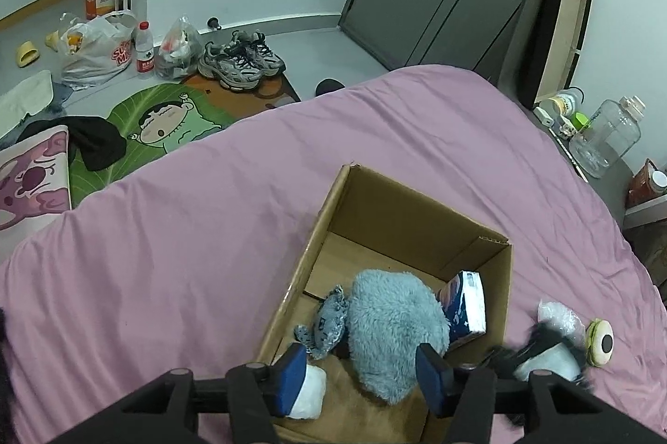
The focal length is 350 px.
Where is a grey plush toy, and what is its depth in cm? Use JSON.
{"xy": [394, 330], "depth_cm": 23.8}
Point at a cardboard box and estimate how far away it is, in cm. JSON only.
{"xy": [291, 284], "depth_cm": 20.8}
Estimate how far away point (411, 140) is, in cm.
43.3
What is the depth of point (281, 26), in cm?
117.9
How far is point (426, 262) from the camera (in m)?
0.333
